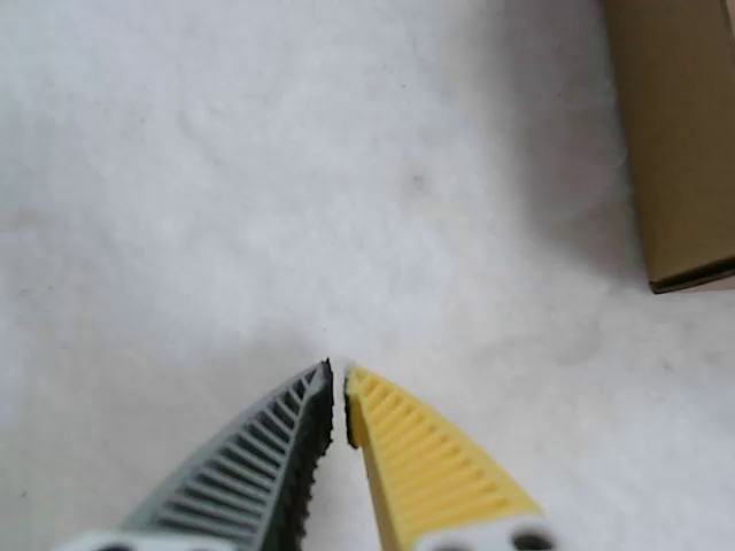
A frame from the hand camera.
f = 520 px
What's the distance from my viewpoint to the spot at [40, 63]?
6.6 in
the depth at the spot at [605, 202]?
6.0 in
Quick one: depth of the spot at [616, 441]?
5.6 in
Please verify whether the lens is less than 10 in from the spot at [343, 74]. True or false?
True
